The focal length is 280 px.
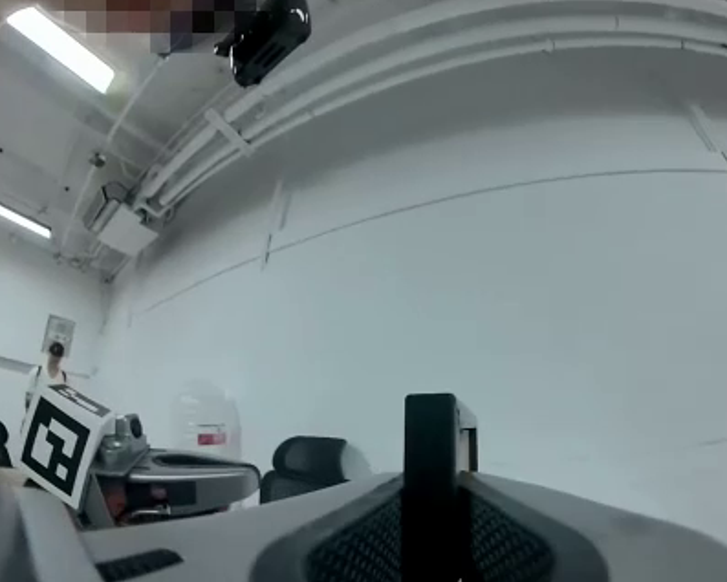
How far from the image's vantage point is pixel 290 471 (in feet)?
3.058

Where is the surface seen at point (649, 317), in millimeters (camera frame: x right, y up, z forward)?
(875, -45, 572)

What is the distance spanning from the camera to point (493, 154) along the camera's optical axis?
3.831ft

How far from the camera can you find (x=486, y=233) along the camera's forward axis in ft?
3.291

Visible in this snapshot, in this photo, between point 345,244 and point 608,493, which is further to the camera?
point 345,244

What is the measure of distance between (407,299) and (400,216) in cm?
41.8

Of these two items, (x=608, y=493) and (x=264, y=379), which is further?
(x=264, y=379)

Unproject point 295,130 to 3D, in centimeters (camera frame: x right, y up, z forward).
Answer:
(-60.6, 134.5, 228.7)

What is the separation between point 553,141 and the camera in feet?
3.430

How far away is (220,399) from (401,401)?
3.178 ft

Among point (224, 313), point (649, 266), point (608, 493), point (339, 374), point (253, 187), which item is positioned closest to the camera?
point (608, 493)

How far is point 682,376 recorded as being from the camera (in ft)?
1.470

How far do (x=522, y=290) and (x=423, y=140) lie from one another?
1042 mm

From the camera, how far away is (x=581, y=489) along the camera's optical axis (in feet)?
1.625

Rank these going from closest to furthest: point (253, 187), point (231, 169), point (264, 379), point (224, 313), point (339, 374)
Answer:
point (339, 374) < point (264, 379) < point (224, 313) < point (253, 187) < point (231, 169)

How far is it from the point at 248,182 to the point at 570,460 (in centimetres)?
273.4

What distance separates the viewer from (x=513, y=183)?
102.8 centimetres

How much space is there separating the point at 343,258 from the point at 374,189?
0.416m

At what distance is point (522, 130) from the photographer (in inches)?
45.32

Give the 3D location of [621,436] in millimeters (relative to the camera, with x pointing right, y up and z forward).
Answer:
(722, -400, 493)

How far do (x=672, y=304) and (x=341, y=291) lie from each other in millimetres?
1283

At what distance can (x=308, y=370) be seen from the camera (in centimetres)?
119.5

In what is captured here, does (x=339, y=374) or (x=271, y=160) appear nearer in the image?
(x=339, y=374)
